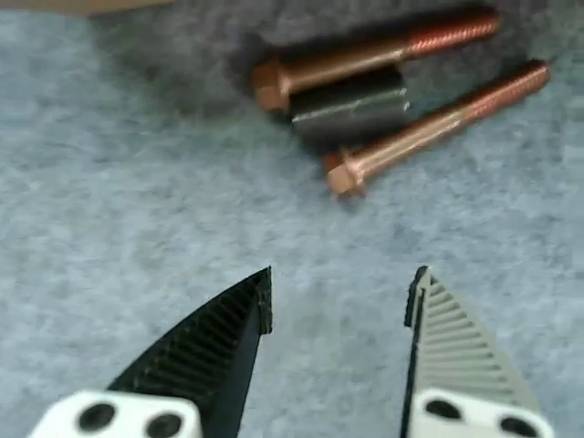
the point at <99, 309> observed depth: 17.2 centimeters.
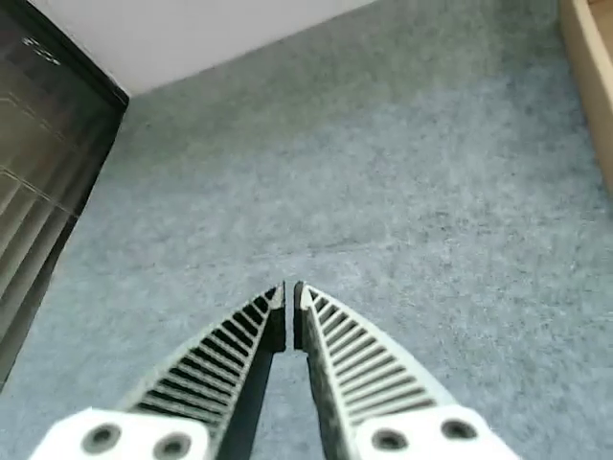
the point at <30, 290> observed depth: 45.6 centimeters.
